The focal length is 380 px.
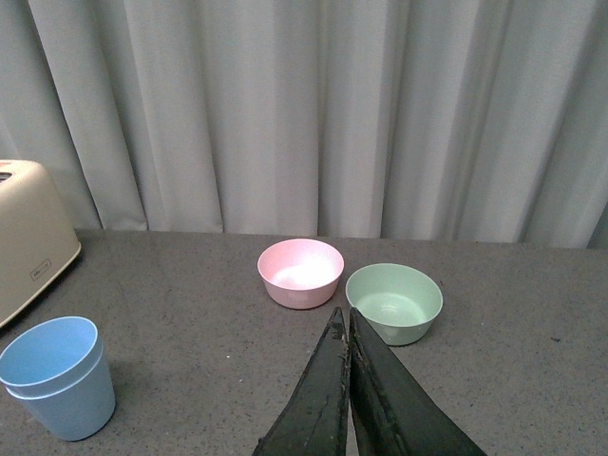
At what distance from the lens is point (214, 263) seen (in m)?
0.607

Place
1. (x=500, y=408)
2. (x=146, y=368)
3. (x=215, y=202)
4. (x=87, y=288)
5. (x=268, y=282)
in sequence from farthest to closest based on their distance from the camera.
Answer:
1. (x=215, y=202)
2. (x=87, y=288)
3. (x=268, y=282)
4. (x=146, y=368)
5. (x=500, y=408)

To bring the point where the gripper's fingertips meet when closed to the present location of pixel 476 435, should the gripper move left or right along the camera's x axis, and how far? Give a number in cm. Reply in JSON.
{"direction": "right", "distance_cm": 15.7}

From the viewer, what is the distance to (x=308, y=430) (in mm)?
61

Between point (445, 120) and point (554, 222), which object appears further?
point (554, 222)

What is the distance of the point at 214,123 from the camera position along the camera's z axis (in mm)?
603

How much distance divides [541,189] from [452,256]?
201 millimetres

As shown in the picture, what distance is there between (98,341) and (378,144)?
452 millimetres

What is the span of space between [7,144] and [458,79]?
71.0 centimetres

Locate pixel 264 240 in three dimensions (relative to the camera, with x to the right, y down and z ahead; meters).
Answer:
(-0.070, 0.014, 0.667)

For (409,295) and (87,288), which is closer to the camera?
(409,295)

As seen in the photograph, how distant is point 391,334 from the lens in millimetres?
436

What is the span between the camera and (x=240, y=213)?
26.95 inches

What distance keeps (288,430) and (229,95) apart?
1.886 ft

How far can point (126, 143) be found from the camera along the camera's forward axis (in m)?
0.625

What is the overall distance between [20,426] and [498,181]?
72.2 cm

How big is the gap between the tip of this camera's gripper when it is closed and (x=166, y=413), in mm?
357

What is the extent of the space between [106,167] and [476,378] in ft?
2.012

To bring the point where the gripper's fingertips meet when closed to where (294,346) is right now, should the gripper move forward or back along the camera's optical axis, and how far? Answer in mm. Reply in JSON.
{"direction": "forward", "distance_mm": 358}

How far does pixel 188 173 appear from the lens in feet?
2.053

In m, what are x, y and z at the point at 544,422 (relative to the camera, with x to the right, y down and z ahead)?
(0.239, 0.189, 0.372)

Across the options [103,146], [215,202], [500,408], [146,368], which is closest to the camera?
[500,408]

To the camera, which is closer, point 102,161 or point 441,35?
point 441,35

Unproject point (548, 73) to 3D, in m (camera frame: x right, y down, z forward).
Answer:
(0.347, -0.226, 0.532)

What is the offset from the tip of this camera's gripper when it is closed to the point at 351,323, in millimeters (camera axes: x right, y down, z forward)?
(4, 0, -8)

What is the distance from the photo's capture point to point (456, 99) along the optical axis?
21.53 inches

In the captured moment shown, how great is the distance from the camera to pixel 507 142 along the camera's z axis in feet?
1.973
